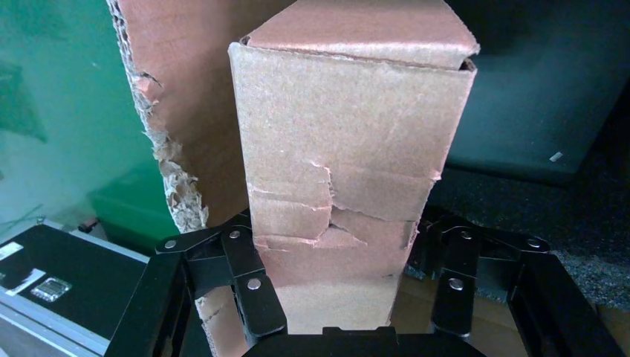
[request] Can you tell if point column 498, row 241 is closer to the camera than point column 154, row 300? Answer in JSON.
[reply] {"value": false}
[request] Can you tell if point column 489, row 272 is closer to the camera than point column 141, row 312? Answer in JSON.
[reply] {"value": false}
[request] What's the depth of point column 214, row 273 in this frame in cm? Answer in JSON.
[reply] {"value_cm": 12.0}
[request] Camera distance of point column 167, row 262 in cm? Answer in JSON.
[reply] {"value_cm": 10.6}
